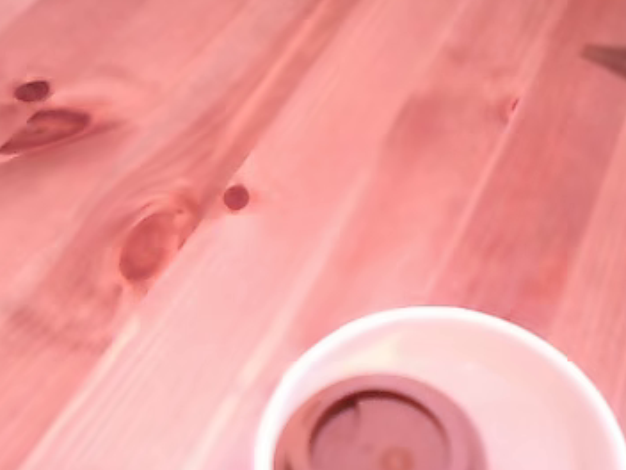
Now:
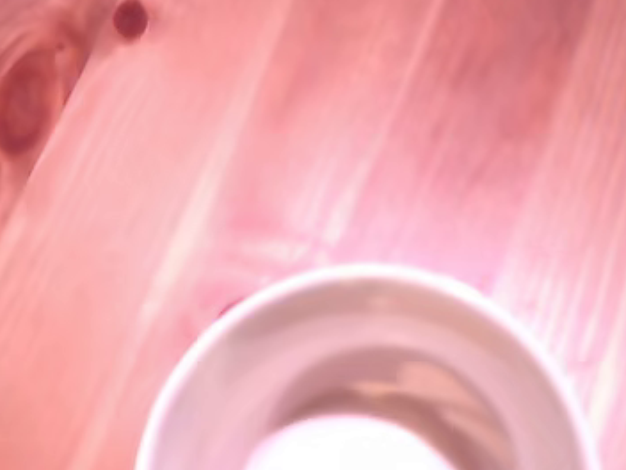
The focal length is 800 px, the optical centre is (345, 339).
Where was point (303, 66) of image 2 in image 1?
[368, 236]
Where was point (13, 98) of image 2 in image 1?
[138, 242]
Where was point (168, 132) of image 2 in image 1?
[258, 273]
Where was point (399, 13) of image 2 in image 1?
[443, 207]
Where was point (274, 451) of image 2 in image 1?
out of view
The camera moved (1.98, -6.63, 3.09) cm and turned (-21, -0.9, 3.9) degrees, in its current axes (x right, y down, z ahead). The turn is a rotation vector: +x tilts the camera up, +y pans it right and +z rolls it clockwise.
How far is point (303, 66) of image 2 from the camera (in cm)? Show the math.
In image 1: (368, 236)
Lens distortion: small
Corrected for the turn = (368, 236) rotated by (21, 0.9, -3.9) degrees = (366, -94)
Shift in y = -94 - 66 = -160 px
Pixels from centre = -94 - 339 = -433 px
Depth = (focal length * move down - pixels from centre * move ahead) / shift = (800 * (-6.63) - (-433) * 3.09) / (-160) = (-5304 - (-1337.97)) / (-160) = -3966.03 / (-160) = 24.8 cm
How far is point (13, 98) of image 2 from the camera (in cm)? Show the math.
In image 1: (138, 242)
Lens distortion: small
Corrected for the turn = (138, 242) rotated by (21, 0.9, -3.9) degrees = (110, -67)
Shift in y = -67 - 98 = -165 px
Pixels from centre = -67 - 339 = -406 px
Depth = (focal length * move down - pixels from centre * move ahead) / shift = (800 * (-6.63) - (-406) * 3.09) / (-165) = (-5304 - (-1254.54)) / (-165) = -4049.46 / (-165) = 24.5 cm
